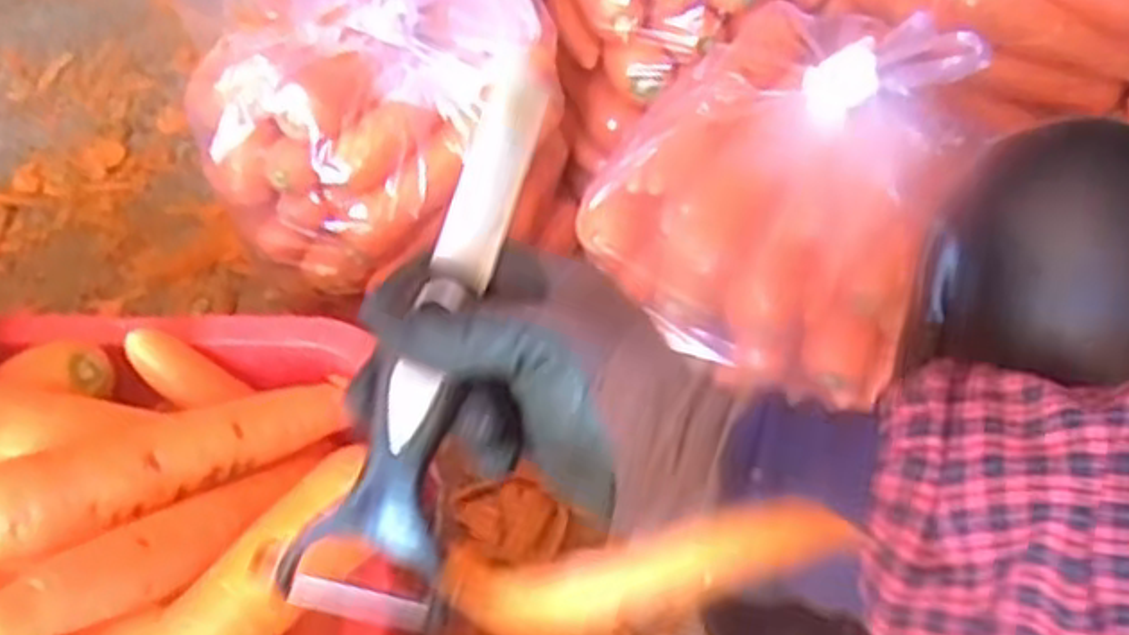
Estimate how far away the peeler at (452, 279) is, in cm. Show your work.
Endpoints: (514, 56), (383, 626)
Actual span ≈ 21.4 cm
Apparent span = sqrt((514 - 383)^2 + (626 - 56)^2) = 585 px
Focal length ≈ 1110 px
Depth = focal length * actual span / apparent span = 1110 * 21.4 / 585 = 40.6 cm
